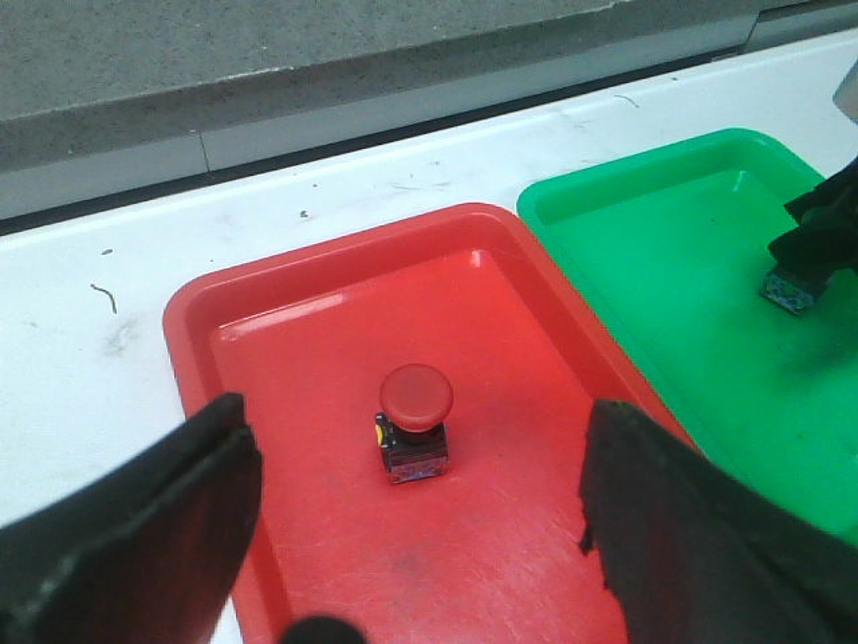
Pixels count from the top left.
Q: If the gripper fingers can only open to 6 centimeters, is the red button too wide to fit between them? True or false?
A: False.
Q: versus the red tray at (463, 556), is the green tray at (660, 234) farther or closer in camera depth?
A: Farther.
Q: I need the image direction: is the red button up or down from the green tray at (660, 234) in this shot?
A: Down.
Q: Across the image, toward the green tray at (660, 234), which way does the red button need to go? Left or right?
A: Right.
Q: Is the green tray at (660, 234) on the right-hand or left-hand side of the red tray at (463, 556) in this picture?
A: Right.
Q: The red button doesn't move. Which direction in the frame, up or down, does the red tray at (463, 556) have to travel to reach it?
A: Up.
